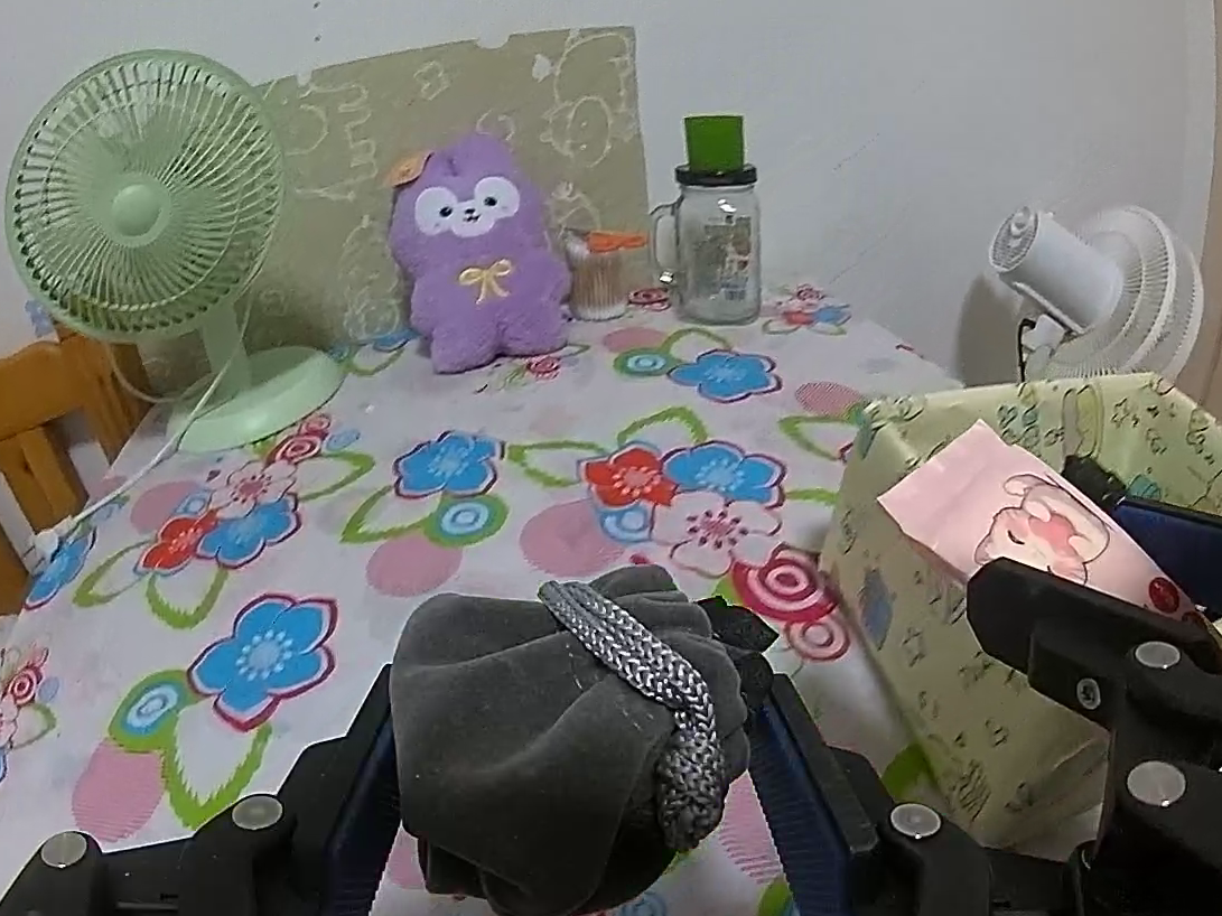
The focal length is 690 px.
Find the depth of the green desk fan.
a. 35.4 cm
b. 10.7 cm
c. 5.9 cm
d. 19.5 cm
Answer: a. 35.4 cm
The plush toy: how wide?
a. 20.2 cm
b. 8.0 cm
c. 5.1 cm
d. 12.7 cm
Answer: d. 12.7 cm
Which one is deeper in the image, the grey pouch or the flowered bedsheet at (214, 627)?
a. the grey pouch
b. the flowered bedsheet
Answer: b. the flowered bedsheet
